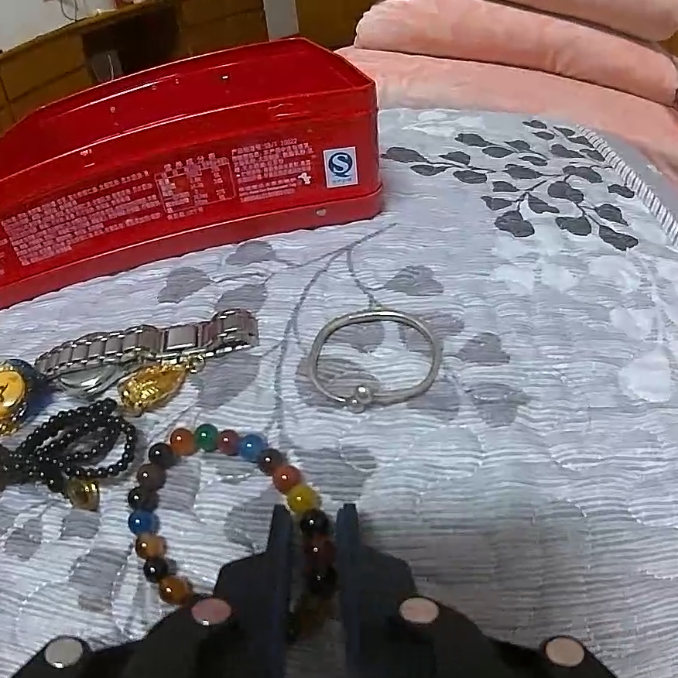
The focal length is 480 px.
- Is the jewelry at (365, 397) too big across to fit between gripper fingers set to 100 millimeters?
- No.
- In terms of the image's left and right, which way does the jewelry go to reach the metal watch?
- Left.
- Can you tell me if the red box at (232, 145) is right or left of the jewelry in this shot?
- Left.
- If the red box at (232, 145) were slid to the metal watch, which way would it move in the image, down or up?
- Down.
